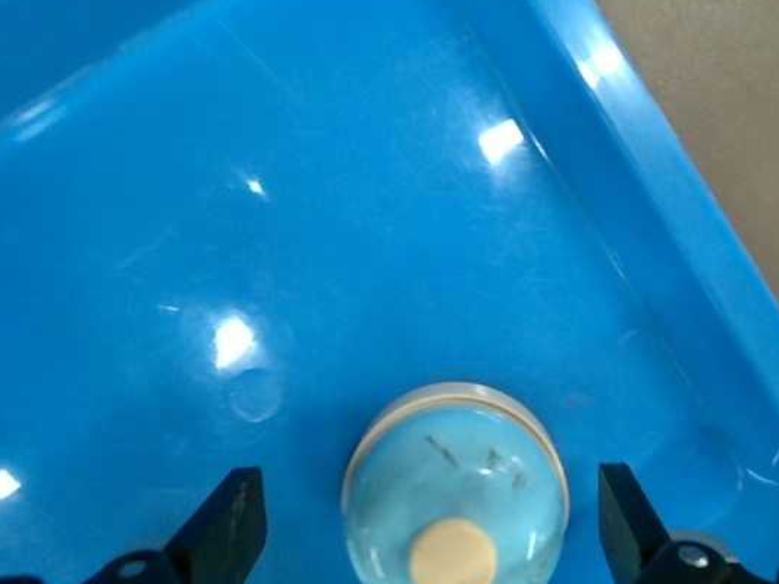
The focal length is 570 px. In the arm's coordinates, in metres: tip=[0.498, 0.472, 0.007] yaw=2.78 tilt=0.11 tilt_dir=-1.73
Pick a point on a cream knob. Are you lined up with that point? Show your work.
Cream knob: at (454, 564)
Going straight down, the gripper lands at: (430, 476)
Error right in the picture ≈ 0.008 m
Error up in the picture ≈ -0.012 m
Picture right, in the arm's axes = (cos(yaw), sin(yaw)) = (cos(2.78), sin(2.78)) = (-0.935, 0.354)
Picture up, in the arm's axes = (-sin(yaw), cos(yaw)) = (-0.354, -0.935)
Move = error right × picture right + error up × picture up = 0.008 × (-0.935, 0.354) + (-0.012) × (-0.354, -0.935) = (-0.003, 0.014) m
Target = tip + move = (0.498, 0.472) + (-0.003, 0.014) = (0.495, 0.486) m
Length of the move = √((-0.003)² + 0.014²) = 0.014 m
Lined up (within 0.02 m)? 0.014 < 0.02, so yes
